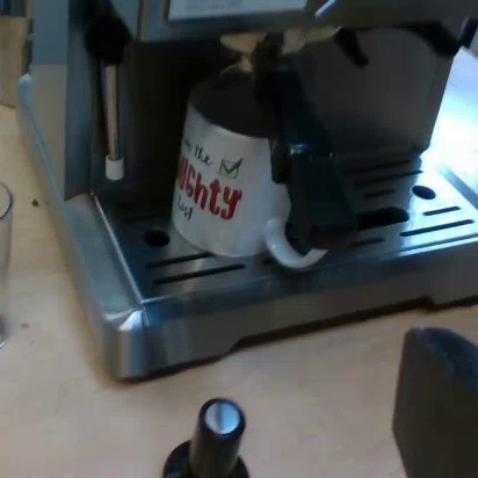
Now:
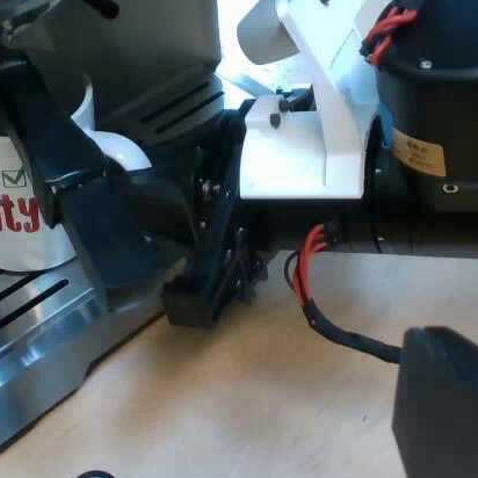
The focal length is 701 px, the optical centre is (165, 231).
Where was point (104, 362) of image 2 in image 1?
[249, 349]
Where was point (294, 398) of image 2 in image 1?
hidden
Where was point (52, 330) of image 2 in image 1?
[221, 296]
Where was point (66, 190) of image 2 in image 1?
[300, 156]
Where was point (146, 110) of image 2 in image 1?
[350, 166]
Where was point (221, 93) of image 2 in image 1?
[418, 171]
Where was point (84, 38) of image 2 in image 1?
[322, 87]
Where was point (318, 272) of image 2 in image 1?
hidden
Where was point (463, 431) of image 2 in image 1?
on the gripper
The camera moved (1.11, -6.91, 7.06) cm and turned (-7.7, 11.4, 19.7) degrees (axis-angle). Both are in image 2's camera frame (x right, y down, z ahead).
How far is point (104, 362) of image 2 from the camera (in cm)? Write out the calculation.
In image 1: (249, 349)
Lens distortion: small
With the camera's turn undone = (249, 349) rotated by (7.7, -11.4, -19.7) degrees = (130, 244)
Shift in y = 244 - 362 = -118 px
Pixels from centre = 244 - 231 = 13 px
Depth = (focal length · move down - pixels from centre · move ahead) / shift = (701 · (-6.91) - 13 · 7.06) / (-118) = (-4843.91 - 91.78) / (-118) = -4935.69 / (-118) = 41.8 cm
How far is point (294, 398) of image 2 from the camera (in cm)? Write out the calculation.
In image 1: hidden, so can't triangulate
Depth by eye ≈ 40.5 cm
